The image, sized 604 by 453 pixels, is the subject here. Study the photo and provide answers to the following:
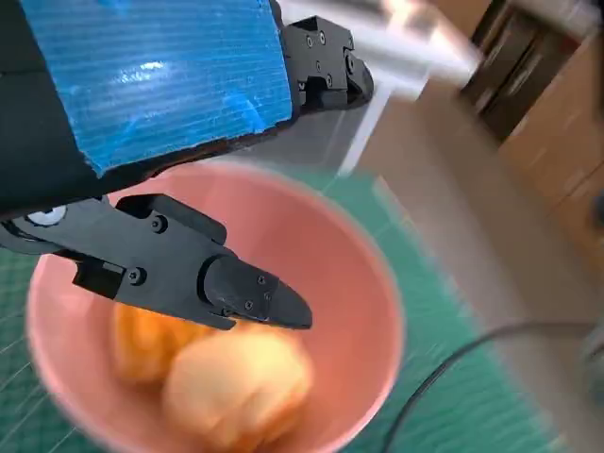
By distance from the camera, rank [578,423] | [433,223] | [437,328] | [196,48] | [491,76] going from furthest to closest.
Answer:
1. [491,76]
2. [433,223]
3. [578,423]
4. [437,328]
5. [196,48]

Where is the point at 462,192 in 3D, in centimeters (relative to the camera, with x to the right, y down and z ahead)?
(96.4, -21.4, 219.4)

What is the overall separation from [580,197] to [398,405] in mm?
2361

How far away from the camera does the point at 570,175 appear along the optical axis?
7.031 ft

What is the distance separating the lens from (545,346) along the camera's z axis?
59.24 inches

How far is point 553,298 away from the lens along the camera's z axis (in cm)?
173.9

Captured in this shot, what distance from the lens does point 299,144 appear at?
1.311 metres

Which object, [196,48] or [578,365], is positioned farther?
[578,365]

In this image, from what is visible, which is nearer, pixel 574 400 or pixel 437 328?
pixel 437 328

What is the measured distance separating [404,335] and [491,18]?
10.667ft

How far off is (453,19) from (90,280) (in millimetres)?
3368

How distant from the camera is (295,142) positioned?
1.305 meters

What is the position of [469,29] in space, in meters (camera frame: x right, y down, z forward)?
(1.301, -1.537, 2.827)

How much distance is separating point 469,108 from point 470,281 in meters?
1.938

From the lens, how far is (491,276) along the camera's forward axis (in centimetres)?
172.6

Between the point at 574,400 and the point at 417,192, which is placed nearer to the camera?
the point at 574,400

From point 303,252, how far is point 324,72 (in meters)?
0.189

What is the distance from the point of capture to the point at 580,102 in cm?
212.6

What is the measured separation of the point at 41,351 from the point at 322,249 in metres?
0.183

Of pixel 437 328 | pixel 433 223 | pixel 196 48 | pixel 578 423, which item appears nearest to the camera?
pixel 196 48

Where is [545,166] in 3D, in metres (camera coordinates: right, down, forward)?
(1.531, -0.391, 2.299)

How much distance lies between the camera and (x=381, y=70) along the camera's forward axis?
3.115 feet

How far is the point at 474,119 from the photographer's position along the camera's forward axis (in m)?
2.957
